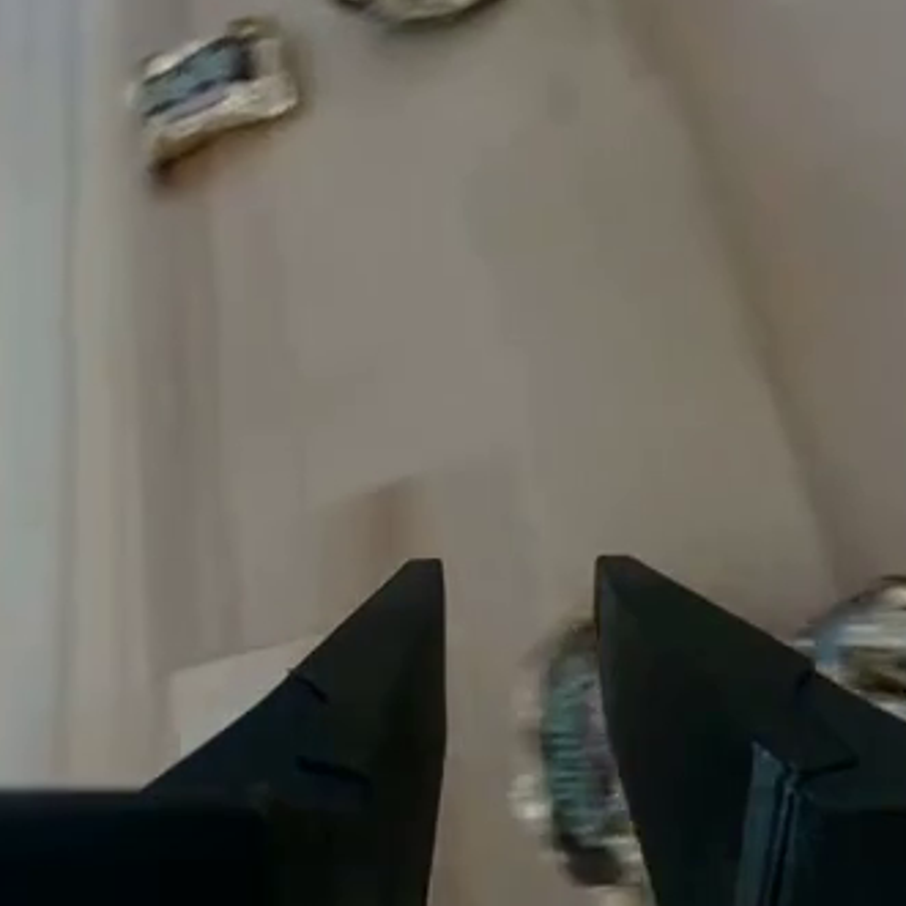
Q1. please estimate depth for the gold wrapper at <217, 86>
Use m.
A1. Estimated at 0.222 m.

